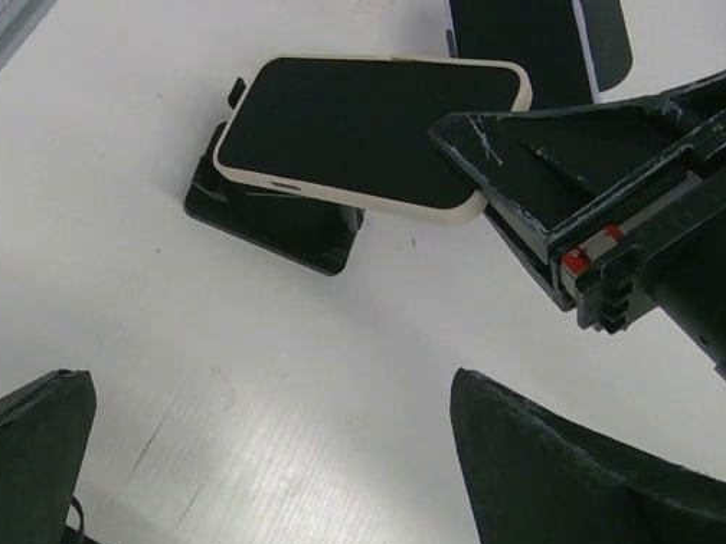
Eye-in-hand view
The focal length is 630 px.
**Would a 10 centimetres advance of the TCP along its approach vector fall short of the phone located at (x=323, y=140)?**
yep

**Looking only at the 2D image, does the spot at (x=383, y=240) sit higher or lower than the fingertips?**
higher

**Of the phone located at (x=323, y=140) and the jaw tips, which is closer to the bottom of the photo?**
the jaw tips

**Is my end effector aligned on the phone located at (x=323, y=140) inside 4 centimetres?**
nope

